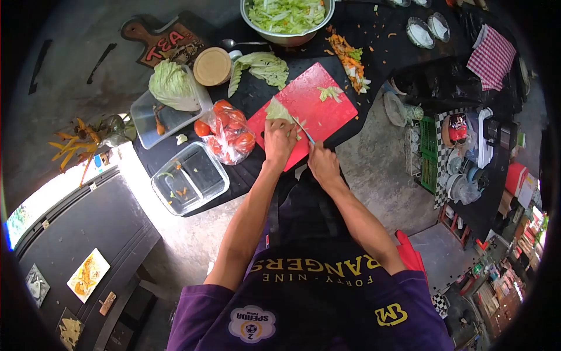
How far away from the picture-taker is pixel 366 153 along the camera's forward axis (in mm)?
1208

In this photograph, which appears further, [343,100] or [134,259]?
[134,259]

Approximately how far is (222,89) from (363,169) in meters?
1.146

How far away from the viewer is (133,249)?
1.039 metres

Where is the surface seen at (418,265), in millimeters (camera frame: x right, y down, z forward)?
(1121, 767, 968)

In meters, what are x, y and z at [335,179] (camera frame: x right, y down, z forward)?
(0.140, 0.023, 0.430)

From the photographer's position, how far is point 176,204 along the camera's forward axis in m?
0.573

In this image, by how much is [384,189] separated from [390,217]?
321 mm

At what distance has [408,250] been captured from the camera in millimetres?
1110

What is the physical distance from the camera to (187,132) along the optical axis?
0.496 m

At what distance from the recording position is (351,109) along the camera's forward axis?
0.453 m

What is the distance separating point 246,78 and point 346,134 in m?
0.320

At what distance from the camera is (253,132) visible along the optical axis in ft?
1.551

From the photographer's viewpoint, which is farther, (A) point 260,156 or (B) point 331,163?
(A) point 260,156

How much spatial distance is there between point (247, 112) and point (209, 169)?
0.699 feet

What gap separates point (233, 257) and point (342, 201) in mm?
262

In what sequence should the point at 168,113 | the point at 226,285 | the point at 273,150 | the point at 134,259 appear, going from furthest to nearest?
the point at 134,259 > the point at 168,113 > the point at 273,150 > the point at 226,285

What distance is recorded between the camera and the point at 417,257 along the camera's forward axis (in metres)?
1.034

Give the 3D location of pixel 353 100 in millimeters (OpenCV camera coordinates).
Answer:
(204, -193, 442)

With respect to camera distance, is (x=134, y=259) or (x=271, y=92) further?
(x=134, y=259)

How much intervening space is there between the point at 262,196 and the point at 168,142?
38.5 centimetres

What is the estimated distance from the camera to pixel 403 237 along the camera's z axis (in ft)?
4.170

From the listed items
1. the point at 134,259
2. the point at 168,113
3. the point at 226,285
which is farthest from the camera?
the point at 134,259
